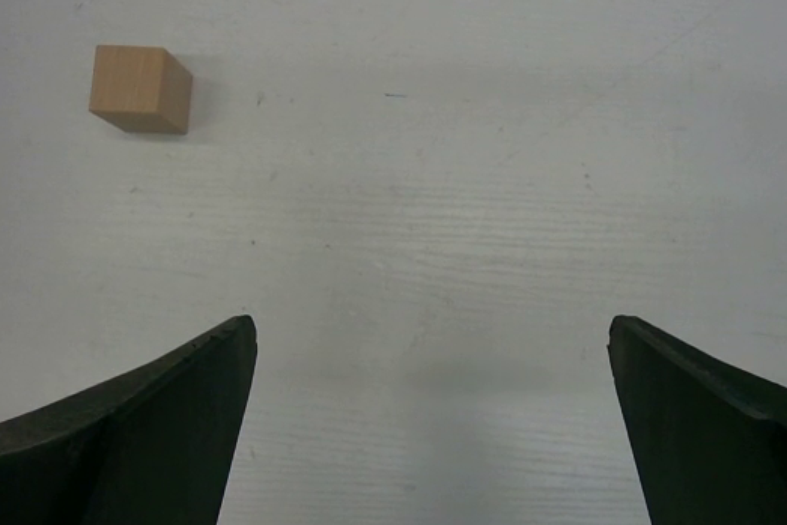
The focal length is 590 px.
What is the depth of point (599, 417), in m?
0.250
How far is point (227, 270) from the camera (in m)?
0.260
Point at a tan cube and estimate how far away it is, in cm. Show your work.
Pixel: (139, 83)
Opposite edges: (137, 130), (145, 47)
Span in the image = sqrt((145 - 137)^2 + (130 - 47)^2) = 83 px
Real span: about 3.6 cm
Distance from the camera = focal length * real span / span in the image = 590 * 3.6 / 83 = 25.6 cm
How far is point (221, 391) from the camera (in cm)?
12.6
